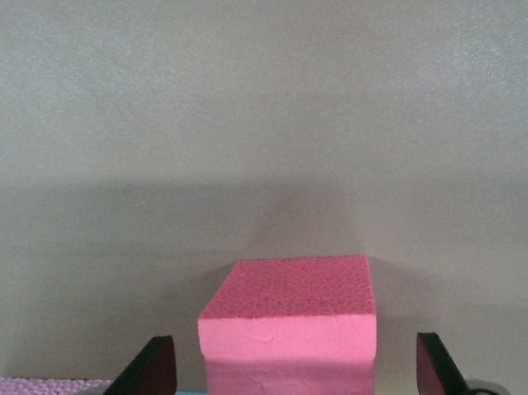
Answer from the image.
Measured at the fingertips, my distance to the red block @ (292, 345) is 3.7 centimetres.
